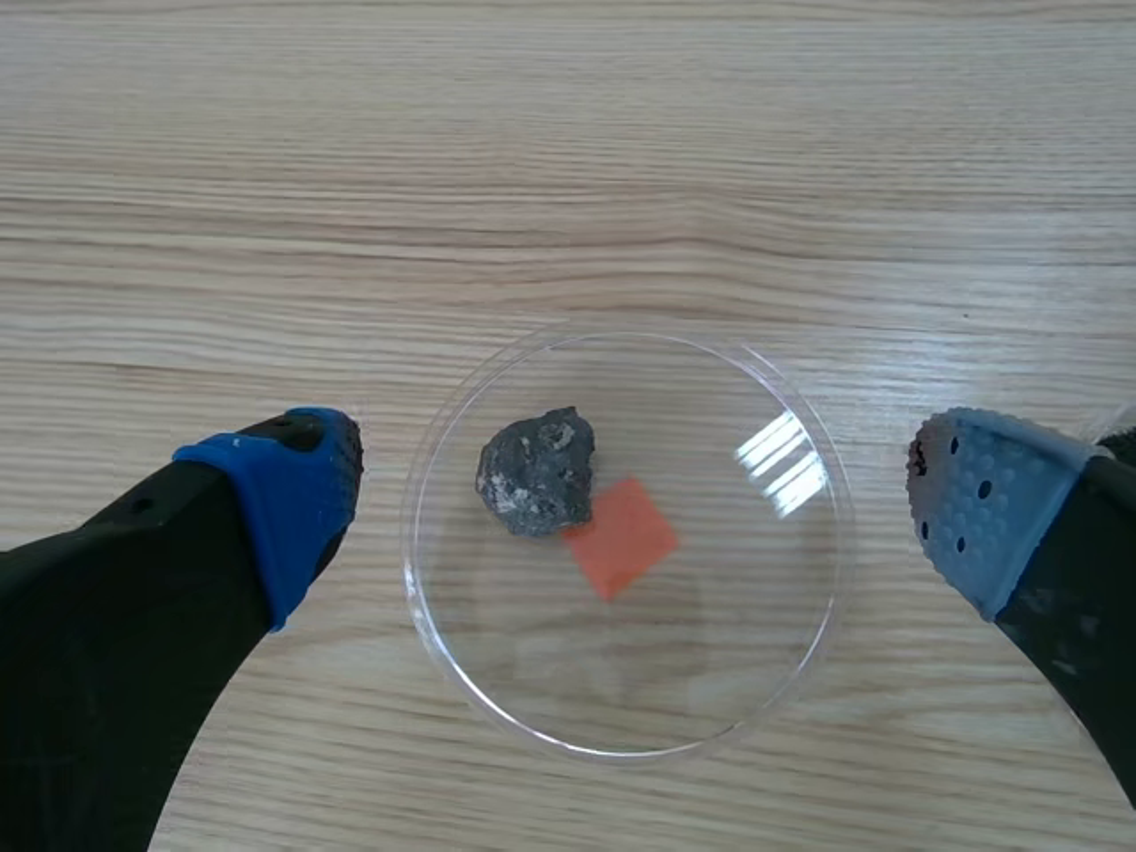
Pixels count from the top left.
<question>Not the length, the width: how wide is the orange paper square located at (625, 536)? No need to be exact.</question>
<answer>2cm</answer>
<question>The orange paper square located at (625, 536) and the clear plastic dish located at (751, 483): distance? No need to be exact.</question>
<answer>3cm</answer>
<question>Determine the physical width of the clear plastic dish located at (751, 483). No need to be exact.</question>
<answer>10cm</answer>
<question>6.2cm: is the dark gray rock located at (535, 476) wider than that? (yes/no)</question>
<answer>No</answer>
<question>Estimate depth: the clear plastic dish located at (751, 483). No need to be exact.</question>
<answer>16cm</answer>
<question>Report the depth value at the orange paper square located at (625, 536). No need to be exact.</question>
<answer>16cm</answer>
